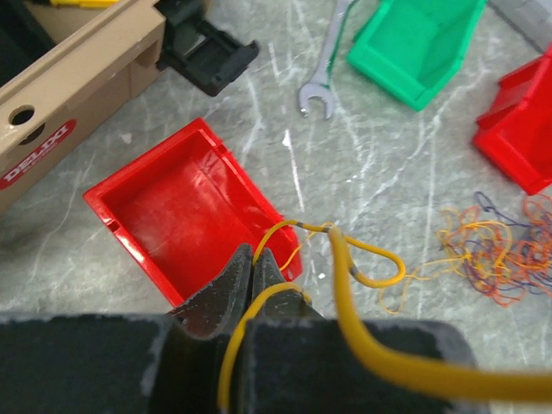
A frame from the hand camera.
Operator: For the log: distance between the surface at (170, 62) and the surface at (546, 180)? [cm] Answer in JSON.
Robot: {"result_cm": 51.0}
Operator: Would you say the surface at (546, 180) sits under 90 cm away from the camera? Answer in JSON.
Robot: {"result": true}
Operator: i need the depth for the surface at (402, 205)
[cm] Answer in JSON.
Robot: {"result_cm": 48.2}
